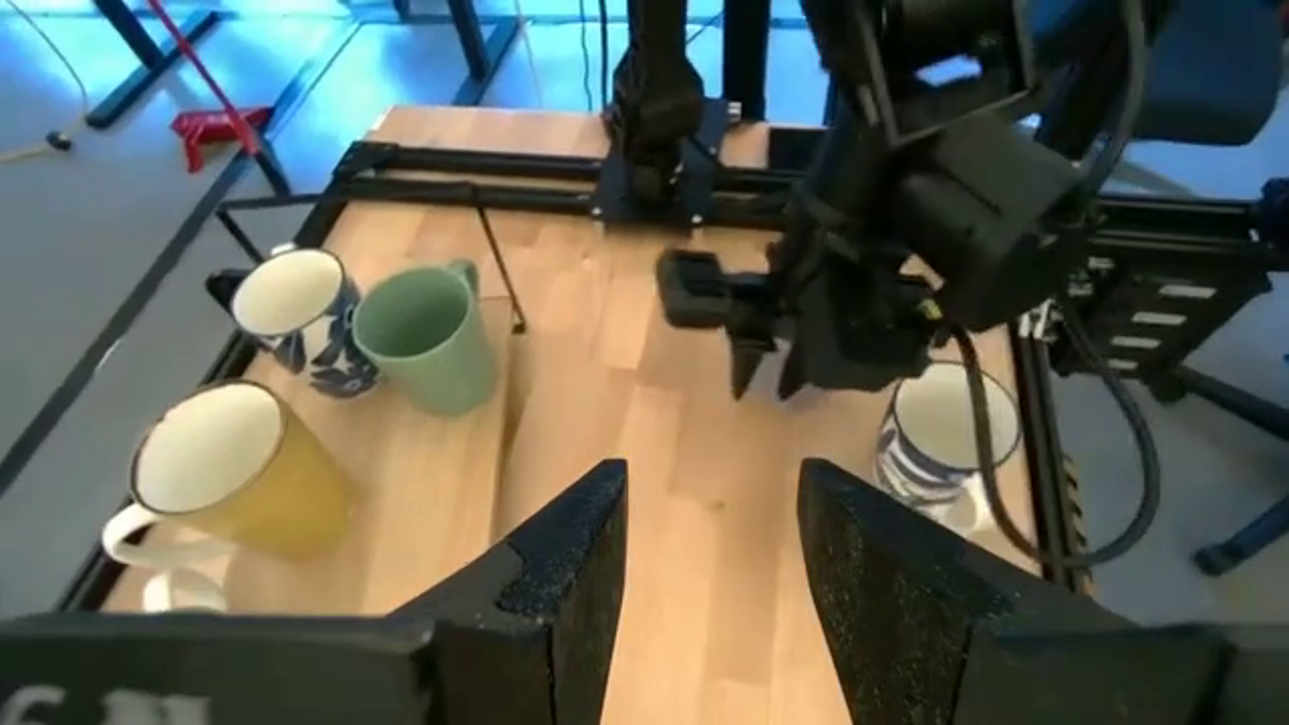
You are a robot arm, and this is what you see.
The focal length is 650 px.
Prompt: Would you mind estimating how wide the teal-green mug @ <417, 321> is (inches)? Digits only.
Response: 3.4

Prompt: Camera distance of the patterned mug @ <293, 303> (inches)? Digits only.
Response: 18.9

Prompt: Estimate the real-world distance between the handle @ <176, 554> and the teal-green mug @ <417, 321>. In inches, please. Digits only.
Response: 8.8

